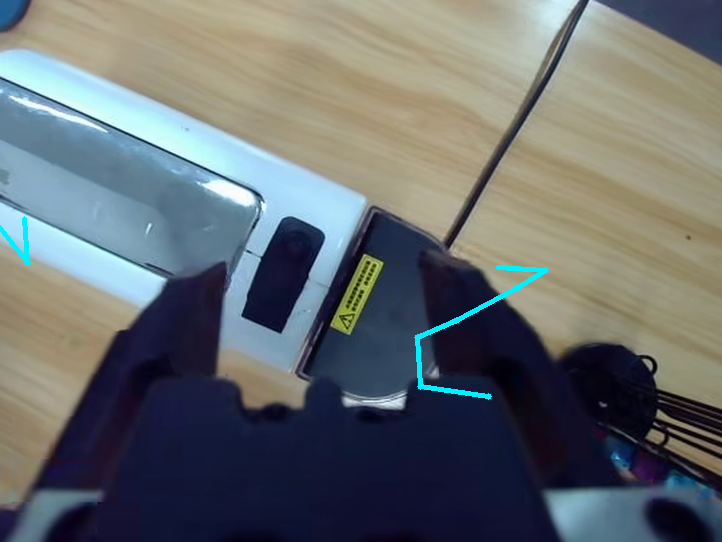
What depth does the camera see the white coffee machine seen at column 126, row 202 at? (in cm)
17 centimetres
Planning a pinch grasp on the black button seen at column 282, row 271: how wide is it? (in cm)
2 centimetres
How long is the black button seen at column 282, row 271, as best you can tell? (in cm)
5 centimetres
